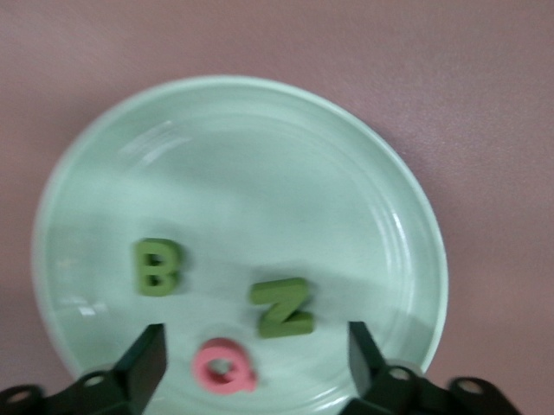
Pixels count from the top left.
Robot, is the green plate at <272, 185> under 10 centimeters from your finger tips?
Yes.
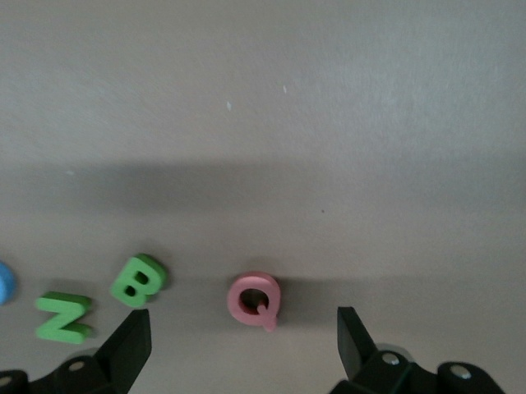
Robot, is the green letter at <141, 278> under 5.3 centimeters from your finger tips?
No.
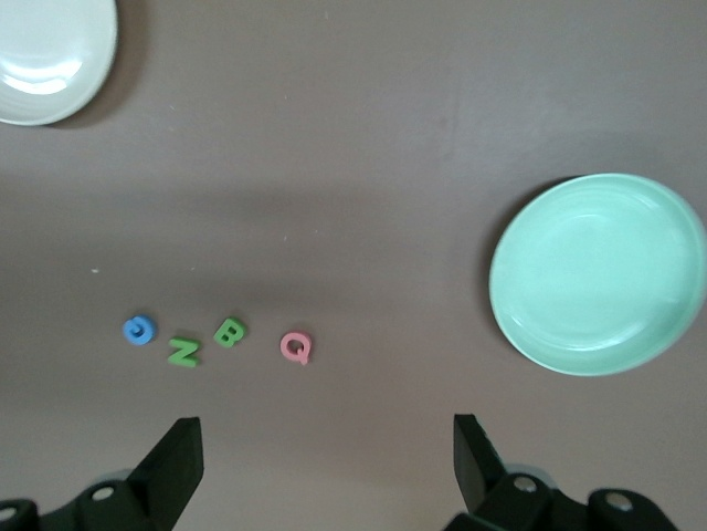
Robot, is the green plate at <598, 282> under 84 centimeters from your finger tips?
Yes.
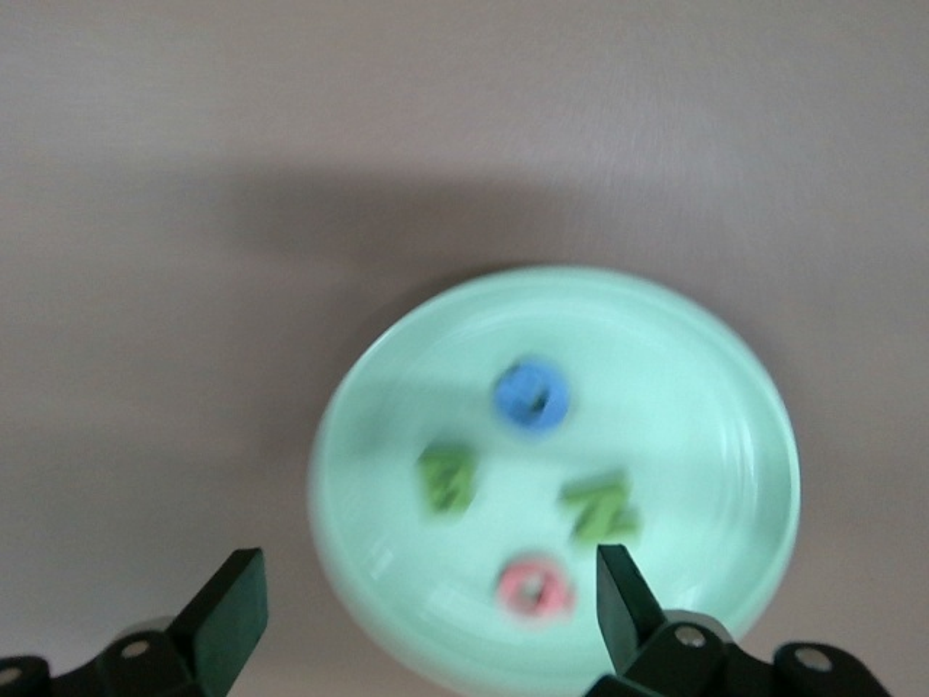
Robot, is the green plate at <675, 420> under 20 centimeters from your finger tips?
Yes.
